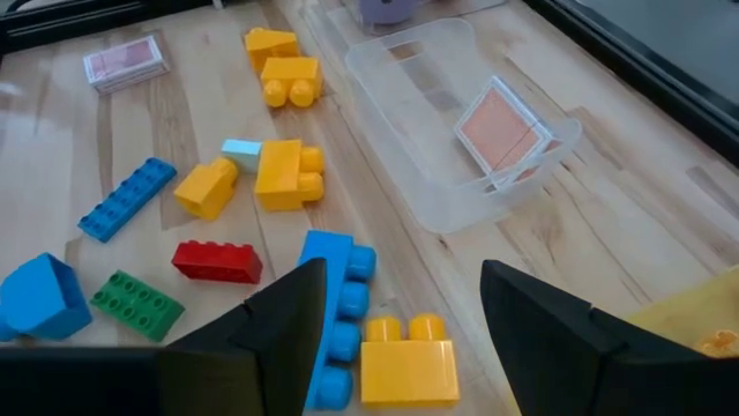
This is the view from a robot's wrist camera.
Suppose the picture is rotated 270 degrees counterclockwise. Is the long blue plastic brick seen at 113,212 then in the top or bottom half? Format: JSON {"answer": "top"}
From the camera's view, is it false that the yellow brick seen at 203,192 is to the left of the gripper? Format: JSON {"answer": "no"}
Sorting the image centre and the long blue plastic brick seen at 113,212 by x ascending, which comes first, the centre or the object? Format: JSON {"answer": "the object"}
Which is safer from a crop that removes the bottom part of the photo, the large blue brick seen at 44,312 or the yellow brick seen at 203,192? Format: JSON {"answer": "the yellow brick"}
If a scanner swept across the photo starting from its right edge, which would it reach first, the yellow brick seen at 203,192 or the large blue brick seen at 44,312? Format: JSON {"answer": "the yellow brick"}
